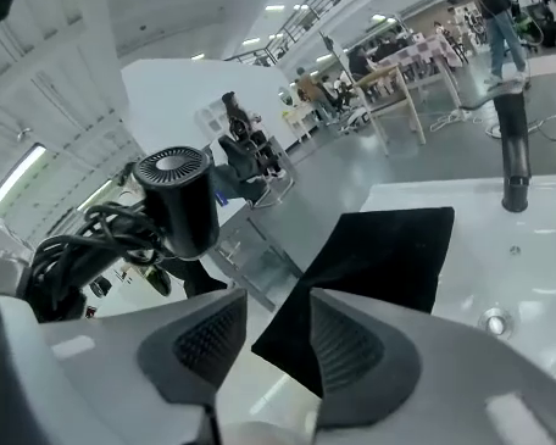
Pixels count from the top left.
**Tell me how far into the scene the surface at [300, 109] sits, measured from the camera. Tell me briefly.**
About 4.08 m from the camera.

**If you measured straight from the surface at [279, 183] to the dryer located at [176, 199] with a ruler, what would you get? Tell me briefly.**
I'd say 2.66 m.

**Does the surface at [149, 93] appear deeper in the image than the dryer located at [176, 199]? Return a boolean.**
True

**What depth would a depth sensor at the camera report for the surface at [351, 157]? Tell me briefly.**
The camera is 1.93 m from the surface at [351, 157].

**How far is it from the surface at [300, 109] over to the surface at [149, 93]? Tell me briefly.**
About 3.40 m, straight-line.

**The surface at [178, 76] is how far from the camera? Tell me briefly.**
About 2.69 m.

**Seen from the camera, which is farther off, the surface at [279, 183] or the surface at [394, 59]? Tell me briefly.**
My answer is the surface at [279, 183].

